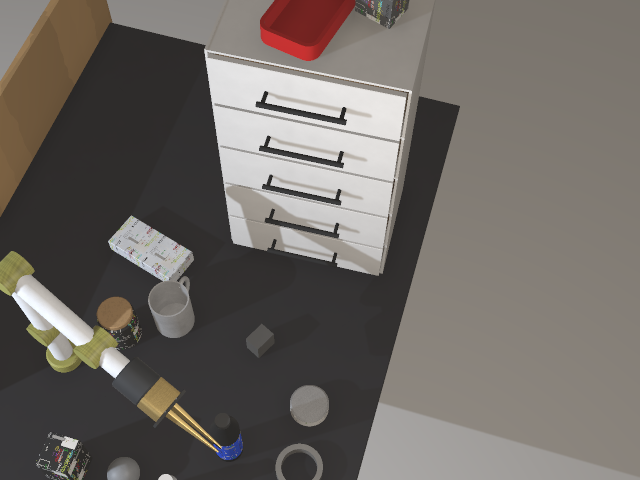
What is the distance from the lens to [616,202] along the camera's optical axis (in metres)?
3.280

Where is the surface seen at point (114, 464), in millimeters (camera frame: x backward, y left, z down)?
(-1802, 420, 459)

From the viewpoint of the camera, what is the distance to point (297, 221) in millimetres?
1964

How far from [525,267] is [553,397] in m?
0.485

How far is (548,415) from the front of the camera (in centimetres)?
286.5

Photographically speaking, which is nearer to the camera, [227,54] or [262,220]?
[227,54]

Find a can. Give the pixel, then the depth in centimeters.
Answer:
(309, 405), 189.8 centimeters

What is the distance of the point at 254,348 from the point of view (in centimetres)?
195.9

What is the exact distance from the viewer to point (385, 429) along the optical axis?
9.298ft

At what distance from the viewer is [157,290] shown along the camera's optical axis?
1965 millimetres

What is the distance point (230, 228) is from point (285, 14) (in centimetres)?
64.3

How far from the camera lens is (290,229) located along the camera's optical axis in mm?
2004

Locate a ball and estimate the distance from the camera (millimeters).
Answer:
(123, 469), 1792 millimeters

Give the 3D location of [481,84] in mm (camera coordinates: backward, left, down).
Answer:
(-3553, -651, -627)

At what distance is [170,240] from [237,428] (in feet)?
1.747

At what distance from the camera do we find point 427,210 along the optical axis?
7.186ft

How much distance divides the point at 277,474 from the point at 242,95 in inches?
30.89

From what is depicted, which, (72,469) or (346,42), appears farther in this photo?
(72,469)

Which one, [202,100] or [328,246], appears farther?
[202,100]
